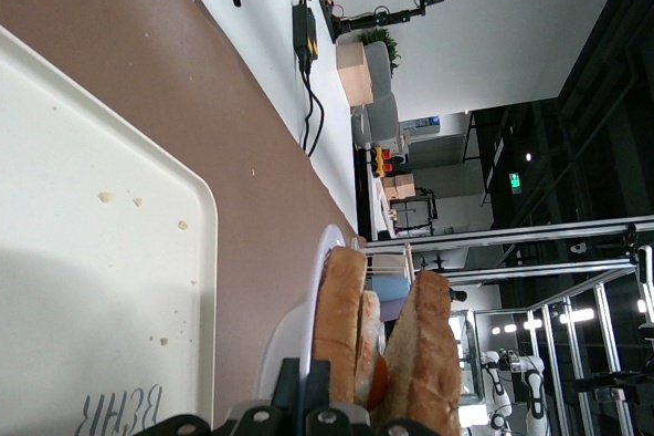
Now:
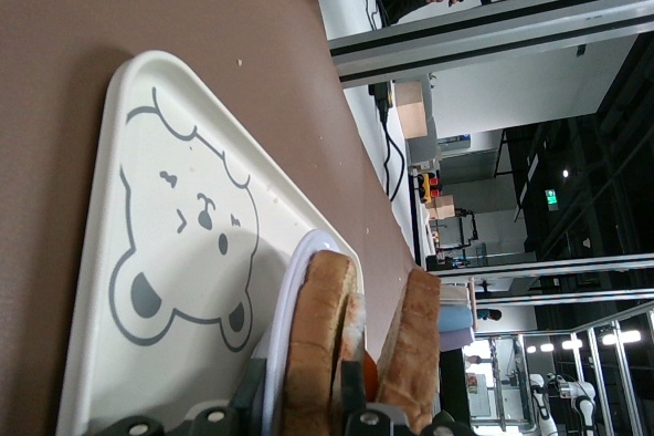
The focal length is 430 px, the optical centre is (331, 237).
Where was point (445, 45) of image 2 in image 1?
out of view
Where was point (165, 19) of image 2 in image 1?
out of view
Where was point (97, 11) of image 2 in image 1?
out of view
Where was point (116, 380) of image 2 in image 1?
out of view
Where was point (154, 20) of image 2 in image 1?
out of view
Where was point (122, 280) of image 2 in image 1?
out of view
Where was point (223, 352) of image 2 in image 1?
out of view
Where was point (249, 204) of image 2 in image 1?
out of view
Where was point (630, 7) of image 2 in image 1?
out of view
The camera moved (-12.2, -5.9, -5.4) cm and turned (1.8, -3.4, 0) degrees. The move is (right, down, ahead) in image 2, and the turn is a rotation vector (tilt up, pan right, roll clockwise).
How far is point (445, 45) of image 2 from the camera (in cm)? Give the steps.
Match in image 1: out of view, so can't triangulate
Depth by eye ≈ 41.0 cm
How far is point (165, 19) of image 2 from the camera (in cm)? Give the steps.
Match in image 1: out of view, so can't triangulate
Depth by eye ≈ 19.2 cm
